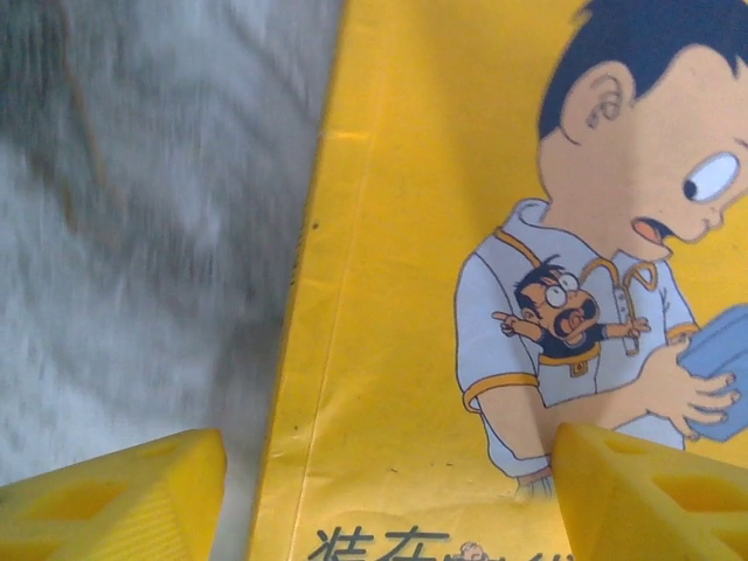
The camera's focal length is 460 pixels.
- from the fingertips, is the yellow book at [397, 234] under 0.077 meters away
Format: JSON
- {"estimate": true}
